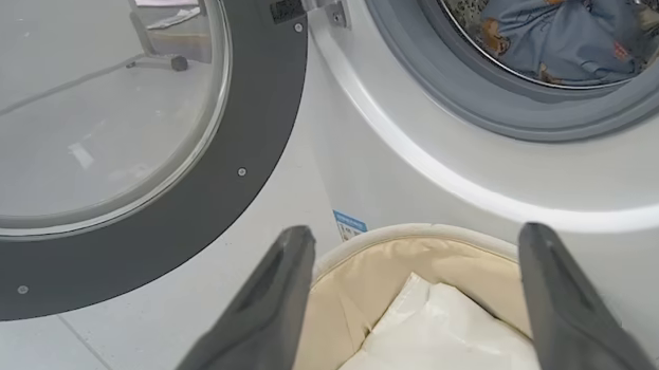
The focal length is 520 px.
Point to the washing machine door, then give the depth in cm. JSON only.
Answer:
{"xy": [251, 103], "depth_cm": 49.9}

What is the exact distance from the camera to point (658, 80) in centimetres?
31.5

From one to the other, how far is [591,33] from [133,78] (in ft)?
1.29

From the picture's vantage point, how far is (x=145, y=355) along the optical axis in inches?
31.47

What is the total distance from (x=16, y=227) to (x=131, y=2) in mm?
198

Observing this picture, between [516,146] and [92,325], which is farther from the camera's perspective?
[92,325]

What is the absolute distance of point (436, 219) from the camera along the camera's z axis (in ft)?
1.85

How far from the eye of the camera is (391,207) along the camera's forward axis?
616 mm

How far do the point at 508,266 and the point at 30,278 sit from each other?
0.41 m

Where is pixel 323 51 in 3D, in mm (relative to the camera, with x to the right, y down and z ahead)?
(-6, -141, 551)

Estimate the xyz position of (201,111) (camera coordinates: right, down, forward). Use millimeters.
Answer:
(-110, -65, 478)

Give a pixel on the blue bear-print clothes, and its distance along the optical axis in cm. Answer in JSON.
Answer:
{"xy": [567, 25], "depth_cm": 44.0}

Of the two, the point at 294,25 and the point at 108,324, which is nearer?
the point at 294,25

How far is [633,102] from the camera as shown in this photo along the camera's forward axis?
337mm

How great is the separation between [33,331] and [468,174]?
771 millimetres

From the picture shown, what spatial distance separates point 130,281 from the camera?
50.7 centimetres

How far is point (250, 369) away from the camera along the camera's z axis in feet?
0.25

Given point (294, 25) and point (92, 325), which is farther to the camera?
point (92, 325)

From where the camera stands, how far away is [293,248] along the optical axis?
9.6 centimetres
